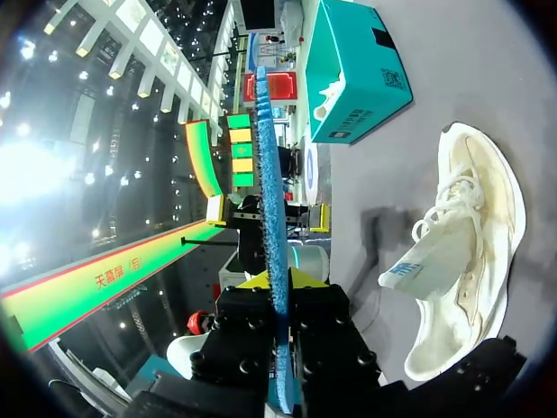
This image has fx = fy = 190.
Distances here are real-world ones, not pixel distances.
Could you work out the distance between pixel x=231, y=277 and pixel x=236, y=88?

8.18 meters.

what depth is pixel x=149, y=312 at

4.83 meters.

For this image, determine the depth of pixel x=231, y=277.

5.23 meters.

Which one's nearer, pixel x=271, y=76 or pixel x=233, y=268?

Pixel x=233, y=268.

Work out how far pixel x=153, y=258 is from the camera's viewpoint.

5.51 meters.

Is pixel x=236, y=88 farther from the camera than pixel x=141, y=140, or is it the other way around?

Pixel x=236, y=88.

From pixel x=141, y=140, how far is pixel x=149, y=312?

5.88 meters.

